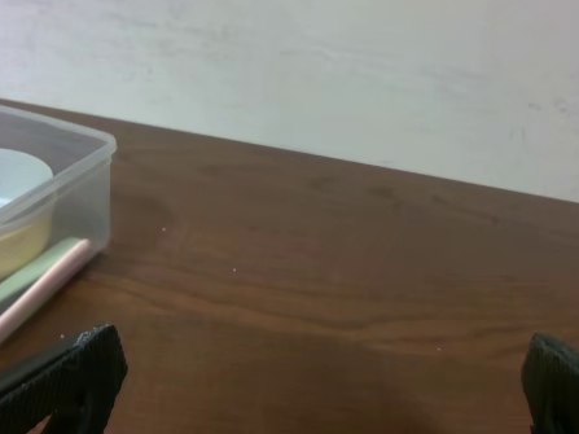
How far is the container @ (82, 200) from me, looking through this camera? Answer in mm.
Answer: approx. 325 millimetres
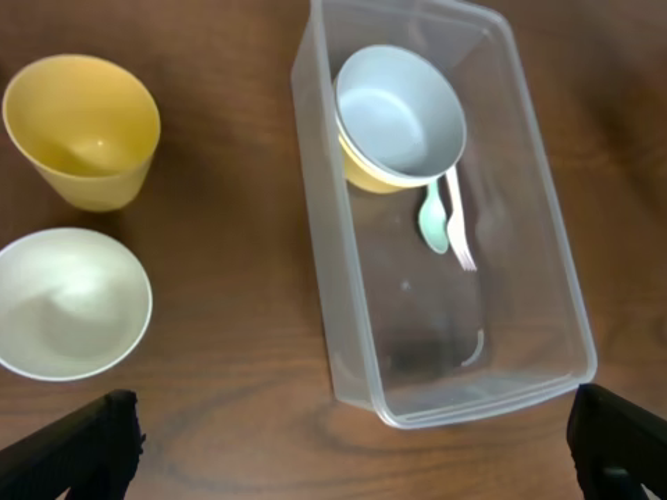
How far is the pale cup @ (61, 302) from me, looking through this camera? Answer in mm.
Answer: approx. 288 millimetres
